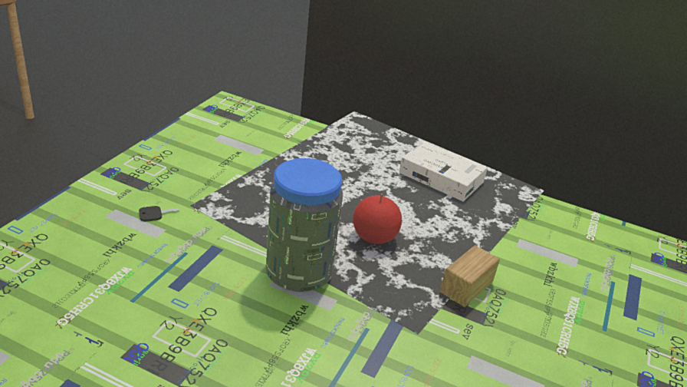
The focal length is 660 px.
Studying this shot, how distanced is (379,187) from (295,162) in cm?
24.6

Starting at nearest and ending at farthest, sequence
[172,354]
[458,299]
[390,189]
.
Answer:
1. [172,354]
2. [458,299]
3. [390,189]

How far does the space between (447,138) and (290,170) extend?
2.384ft

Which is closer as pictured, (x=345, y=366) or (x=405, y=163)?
(x=345, y=366)

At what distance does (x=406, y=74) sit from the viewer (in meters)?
1.329

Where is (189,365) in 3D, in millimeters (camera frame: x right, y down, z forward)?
(-148, 165, 633)

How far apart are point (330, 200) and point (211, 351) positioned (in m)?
0.190

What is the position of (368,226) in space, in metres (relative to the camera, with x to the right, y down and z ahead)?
(0.030, 0.039, 0.788)

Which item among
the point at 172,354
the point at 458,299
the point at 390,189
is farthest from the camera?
the point at 390,189

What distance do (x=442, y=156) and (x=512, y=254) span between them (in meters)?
0.197

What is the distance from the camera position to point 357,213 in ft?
2.623

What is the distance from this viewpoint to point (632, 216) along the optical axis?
127.0 cm

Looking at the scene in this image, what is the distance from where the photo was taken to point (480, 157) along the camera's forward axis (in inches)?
53.04

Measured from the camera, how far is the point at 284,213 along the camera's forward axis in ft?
2.208

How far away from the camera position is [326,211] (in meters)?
0.673

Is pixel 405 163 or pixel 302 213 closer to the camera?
pixel 302 213

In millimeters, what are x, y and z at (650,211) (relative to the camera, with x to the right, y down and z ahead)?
(580, 34, 1249)

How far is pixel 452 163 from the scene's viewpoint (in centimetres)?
95.0

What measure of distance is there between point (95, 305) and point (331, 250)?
0.251 meters

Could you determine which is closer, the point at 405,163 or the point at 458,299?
the point at 458,299

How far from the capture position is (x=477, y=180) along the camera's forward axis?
0.935m

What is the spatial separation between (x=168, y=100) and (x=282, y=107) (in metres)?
0.461

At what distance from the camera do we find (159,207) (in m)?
0.827
